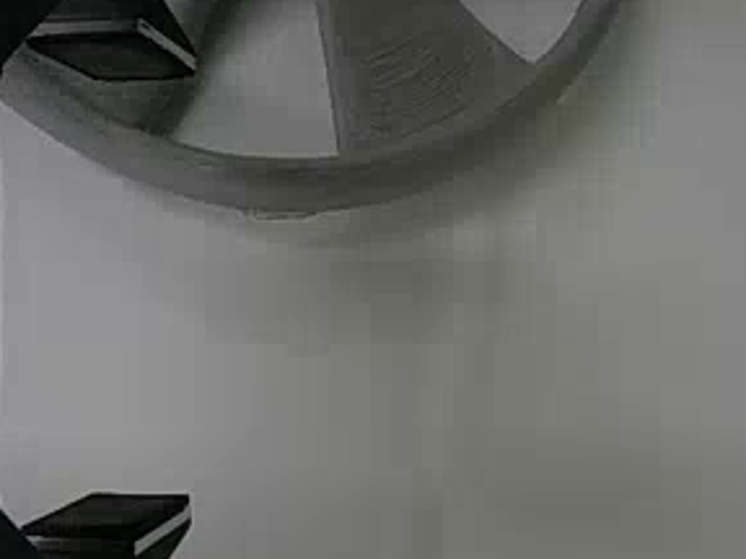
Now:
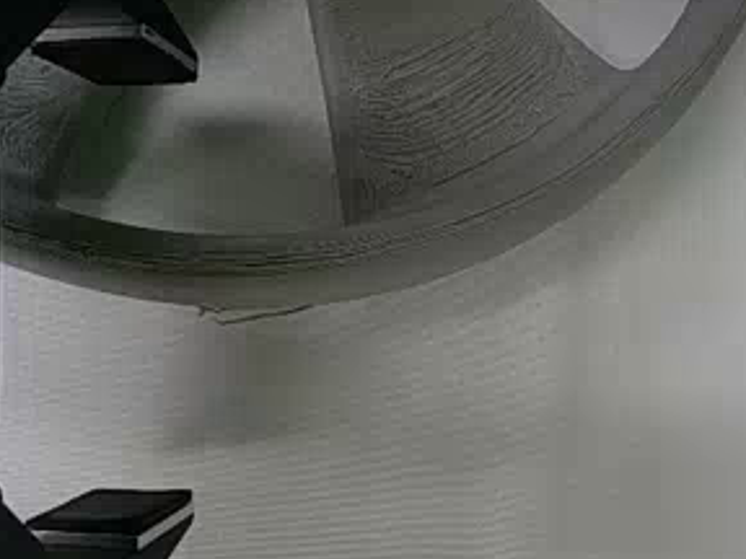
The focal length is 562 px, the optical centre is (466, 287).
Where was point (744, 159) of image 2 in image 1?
[629, 130]
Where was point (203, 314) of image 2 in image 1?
[243, 227]
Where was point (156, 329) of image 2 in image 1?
[210, 237]
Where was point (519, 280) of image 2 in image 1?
[464, 211]
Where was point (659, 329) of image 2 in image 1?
[563, 249]
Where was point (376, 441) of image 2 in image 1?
[361, 318]
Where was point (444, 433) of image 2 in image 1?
[409, 315]
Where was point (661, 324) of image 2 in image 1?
[565, 245]
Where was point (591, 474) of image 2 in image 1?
[513, 348]
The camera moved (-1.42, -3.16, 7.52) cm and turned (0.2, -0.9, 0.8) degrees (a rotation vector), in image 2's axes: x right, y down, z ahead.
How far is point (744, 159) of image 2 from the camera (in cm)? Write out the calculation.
In image 1: (629, 130)
Lens distortion: small
With the camera's turn undone = (629, 130) rotated by (-0.2, 0.9, -0.8) degrees = (636, 129)
Disparity in x = 636 - 744 = -108 px
Pixels from centre = 636 - 466 = 170 px
Depth = (focal length * move right - pixels from centre * move ahead) / disparity = (562 * (-1.42) - 170 * 7.52) / (-108) = (-798.04 - 1278.4) / (-108) = -2076.44 / (-108) = 19.2 cm
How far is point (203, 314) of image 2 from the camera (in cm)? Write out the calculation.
In image 1: (243, 227)
Lens distortion: small
With the camera's turn undone = (243, 227) rotated by (-0.2, 0.9, -0.8) degrees = (252, 232)
Disparity in y = 232 - 314 = -82 px
Pixels from centre = 232 - 287 = -55 px
Depth = (focal length * move down - pixels from centre * move ahead) / disparity = (562 * (-3.16) - (-55) * 7.52) / (-82) = (-1775.92 - (-413.6)) / (-82) = -1362.32 / (-82) = 16.6 cm
